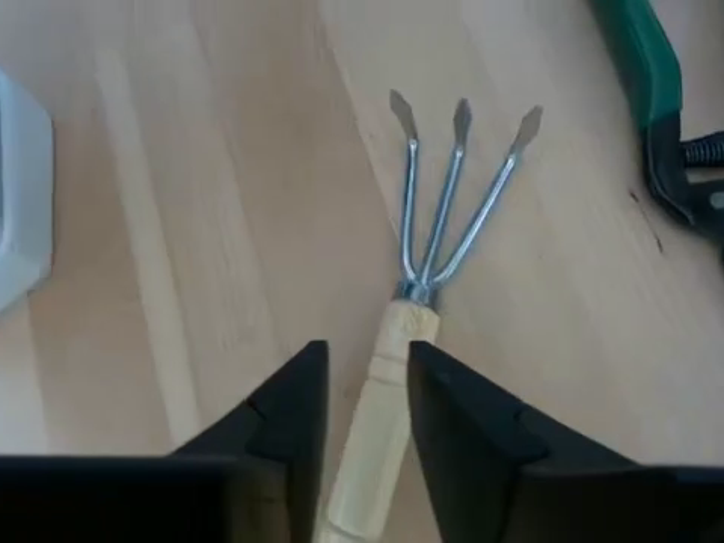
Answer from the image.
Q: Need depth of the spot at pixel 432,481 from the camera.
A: 8.9 cm, roughly.
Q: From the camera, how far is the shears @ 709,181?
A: Its depth is about 14.8 cm.
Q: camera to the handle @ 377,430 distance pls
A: About 14.2 cm from the camera.
